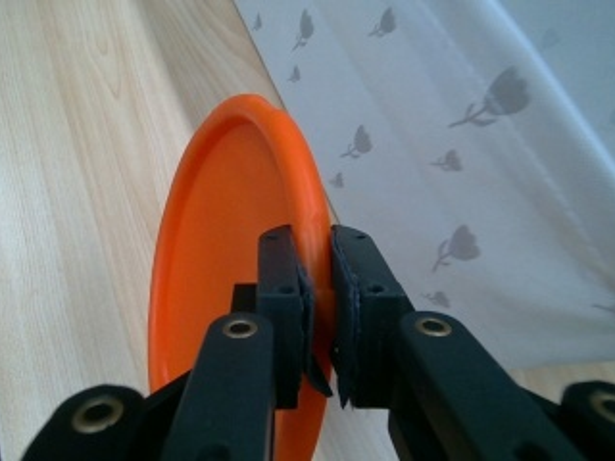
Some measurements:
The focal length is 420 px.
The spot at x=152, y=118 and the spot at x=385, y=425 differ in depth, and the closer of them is the spot at x=385, y=425.
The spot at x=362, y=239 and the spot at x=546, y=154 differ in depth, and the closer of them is the spot at x=362, y=239.
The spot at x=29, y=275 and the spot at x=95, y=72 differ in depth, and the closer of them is the spot at x=29, y=275.
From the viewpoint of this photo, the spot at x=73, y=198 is 29.6cm away.
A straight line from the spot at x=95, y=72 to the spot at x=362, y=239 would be 33.3cm long.
